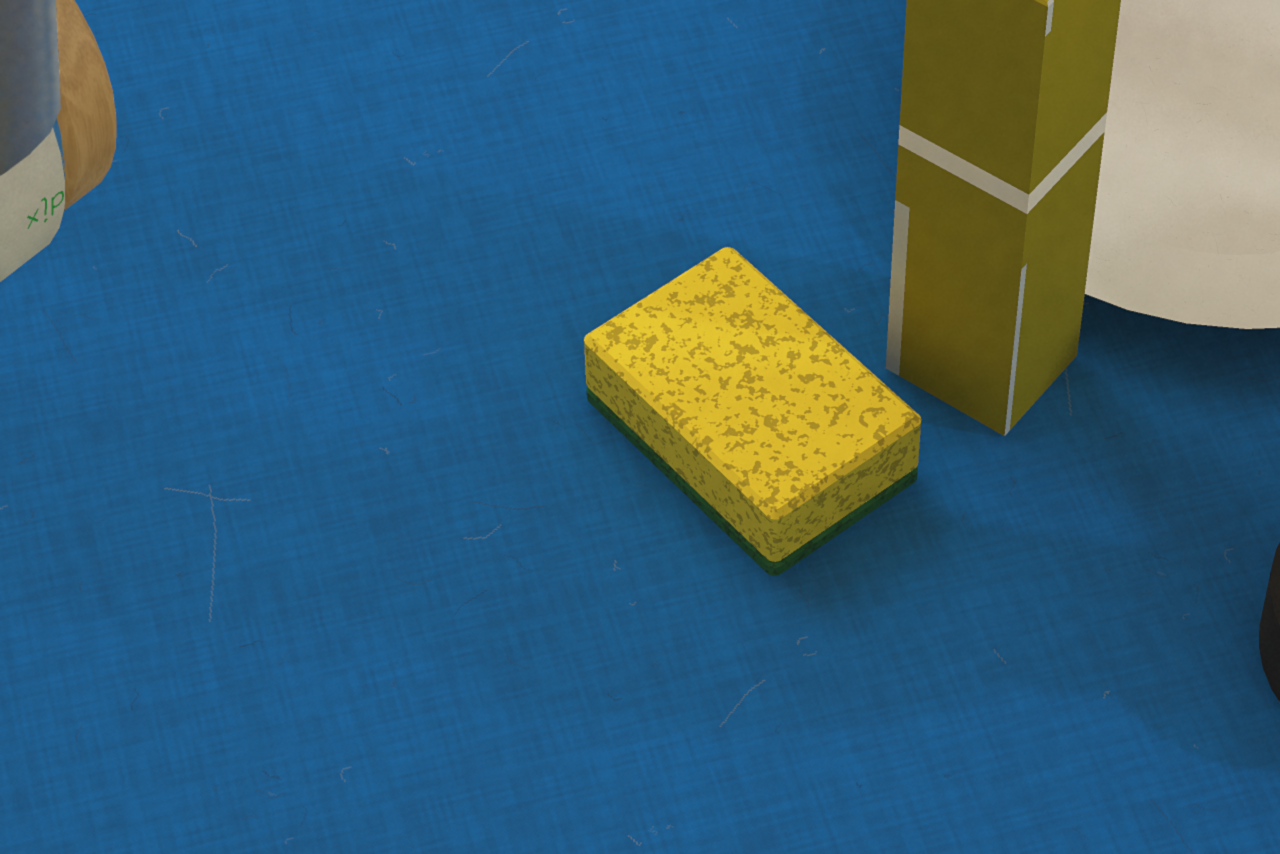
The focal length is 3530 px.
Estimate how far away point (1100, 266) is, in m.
1.073
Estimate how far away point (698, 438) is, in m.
1.015
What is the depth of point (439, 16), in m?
1.165
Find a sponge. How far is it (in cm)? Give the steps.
Pixel: (752, 410)
Endpoints: (641, 300), (865, 515)
Apparent span = √((865 - 641)² + (515 - 300)²) = 310 px
Actual span ≈ 9.3 cm
Distance = focal length · actual span / apparent span = 3530 · 9.3 / 310 = 105.9 cm
